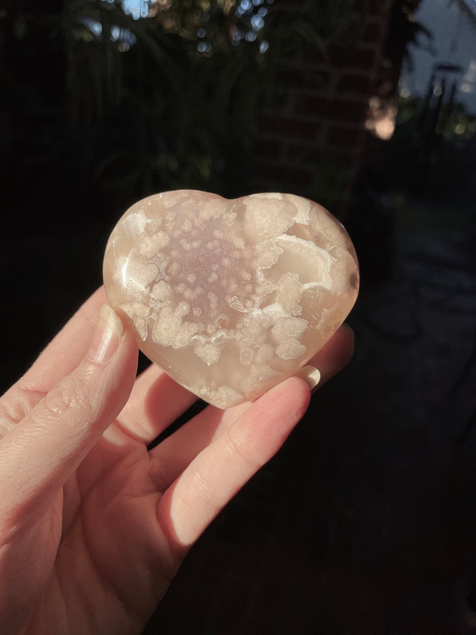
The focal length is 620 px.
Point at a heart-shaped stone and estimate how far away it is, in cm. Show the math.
Pixel: (229, 287)
Opposite edges: (105, 279), (354, 295)
Size in the image = √((354 - 105)² + (295 - 279)²) = 250 px
True size ≈ 7.4 cm
Distance = focal length · true size / size in the image = 620 · 7.4 / 250 = 18.4 cm
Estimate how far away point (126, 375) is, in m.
0.170
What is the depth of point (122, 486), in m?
0.202
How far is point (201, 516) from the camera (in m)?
0.189
